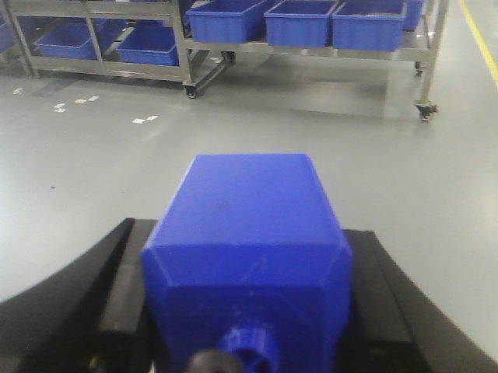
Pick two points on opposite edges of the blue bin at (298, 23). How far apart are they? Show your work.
Actual size ≈ 33.2 cm
Opposite edges: (266, 23), (330, 23)
Size in pixels = 330 − 266 = 64 px
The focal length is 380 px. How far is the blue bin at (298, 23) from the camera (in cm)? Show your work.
Distance = focal length × actual size / size in pixels = 380 × 33.2 / 64 = 197.1 cm
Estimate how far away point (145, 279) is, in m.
0.083
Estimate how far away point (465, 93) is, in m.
2.318
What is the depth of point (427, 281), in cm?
124.4
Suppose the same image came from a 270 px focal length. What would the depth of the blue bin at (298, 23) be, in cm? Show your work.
Distance = focal length × actual size / size in pixels = 270 × 33.2 / 64 = 140.1 cm
